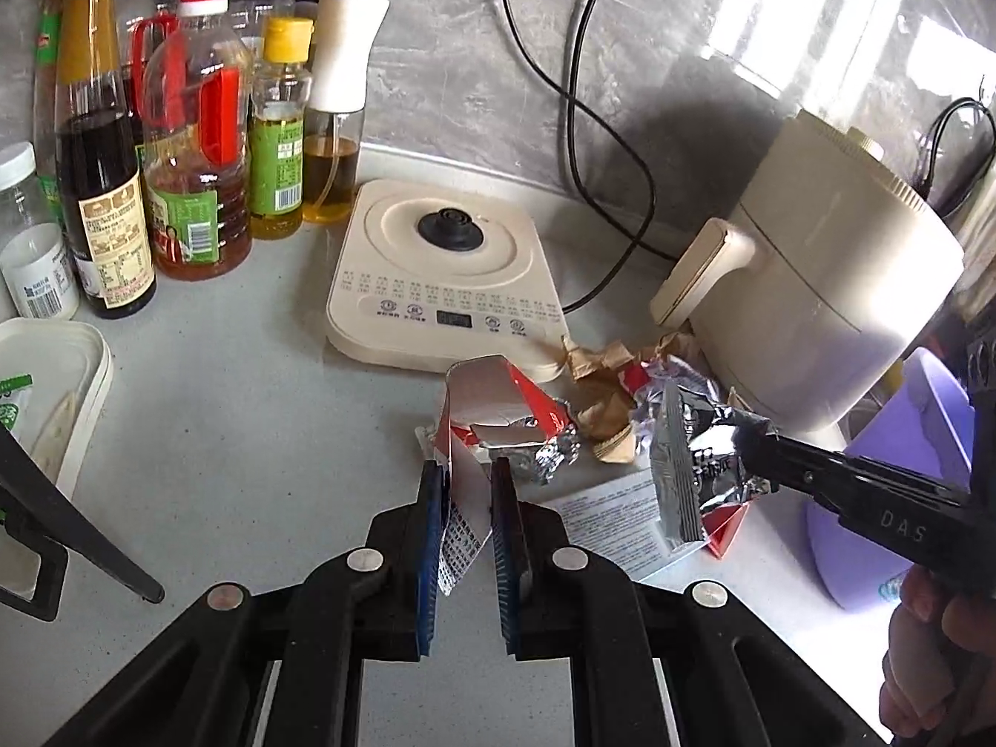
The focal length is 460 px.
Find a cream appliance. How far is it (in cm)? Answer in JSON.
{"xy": [444, 277], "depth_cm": 33.3}
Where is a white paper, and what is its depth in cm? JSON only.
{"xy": [612, 521], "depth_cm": 23.2}
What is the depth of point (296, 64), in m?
0.26
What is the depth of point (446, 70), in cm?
35.7
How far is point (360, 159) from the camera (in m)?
0.41
